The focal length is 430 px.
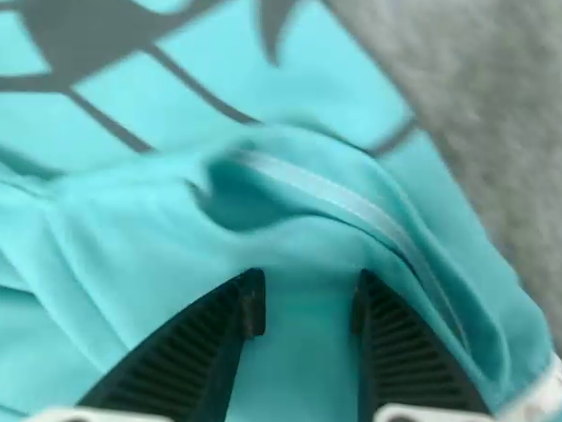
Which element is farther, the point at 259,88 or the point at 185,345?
the point at 259,88

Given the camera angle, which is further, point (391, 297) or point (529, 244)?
point (529, 244)

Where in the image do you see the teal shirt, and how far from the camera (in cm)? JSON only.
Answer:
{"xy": [125, 223], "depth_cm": 12.3}

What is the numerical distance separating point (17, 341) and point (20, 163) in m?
0.052

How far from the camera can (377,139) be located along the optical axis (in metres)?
0.119

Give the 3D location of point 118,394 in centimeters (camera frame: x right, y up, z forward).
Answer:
(-3.0, -3.4, 8.2)

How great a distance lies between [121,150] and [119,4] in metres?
0.037

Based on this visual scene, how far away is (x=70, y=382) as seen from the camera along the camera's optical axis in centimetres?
13.0

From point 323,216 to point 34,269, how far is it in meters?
0.083

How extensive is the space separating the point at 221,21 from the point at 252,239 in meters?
0.058

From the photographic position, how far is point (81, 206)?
12.2cm

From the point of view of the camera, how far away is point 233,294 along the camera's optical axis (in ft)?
0.379

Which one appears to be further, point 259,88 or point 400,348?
point 259,88

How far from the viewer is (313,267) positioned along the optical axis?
126mm

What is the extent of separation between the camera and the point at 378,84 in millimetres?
116

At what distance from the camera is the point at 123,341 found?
4.98 inches

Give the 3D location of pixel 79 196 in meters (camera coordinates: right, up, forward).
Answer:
(-0.056, 0.004, 0.121)

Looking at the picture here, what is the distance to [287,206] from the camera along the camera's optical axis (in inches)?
4.88
